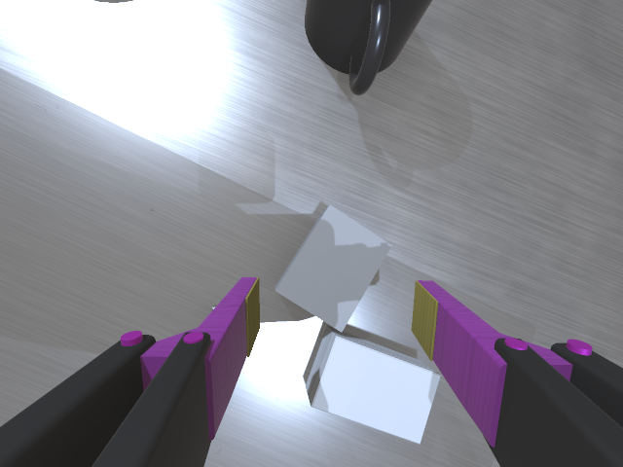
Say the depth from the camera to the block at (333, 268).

Close to 17.9 cm.

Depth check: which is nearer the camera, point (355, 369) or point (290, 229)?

Point (355, 369) sits closer.

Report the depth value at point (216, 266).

19.2 cm, roughly.

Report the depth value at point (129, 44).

20.1 cm or so.

